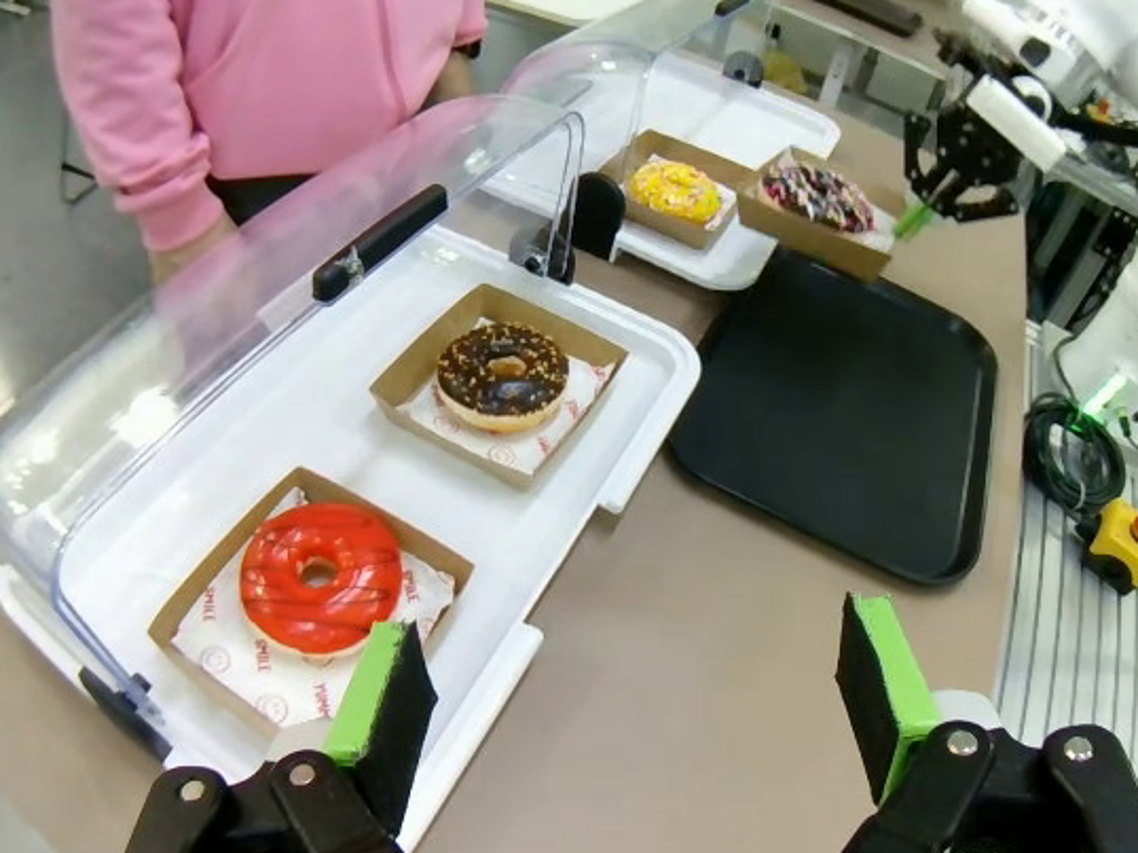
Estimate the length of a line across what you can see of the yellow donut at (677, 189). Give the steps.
Physical size: about 9.1 cm
Edges: (634, 175), (721, 204)
Size in the image = sqrt((721 - 634)^2 + (204 - 175)^2) = 92 px
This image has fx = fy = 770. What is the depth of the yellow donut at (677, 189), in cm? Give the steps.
Depth = focal length * physical size / size in the image = 770 * 9.1 / 92 = 76.2 cm
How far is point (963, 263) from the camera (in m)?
0.819
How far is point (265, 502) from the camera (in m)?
0.439
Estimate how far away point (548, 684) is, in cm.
42.0
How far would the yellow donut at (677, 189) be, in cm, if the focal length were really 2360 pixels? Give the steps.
Depth = focal length * physical size / size in the image = 2360 * 9.1 / 92 = 233.4 cm
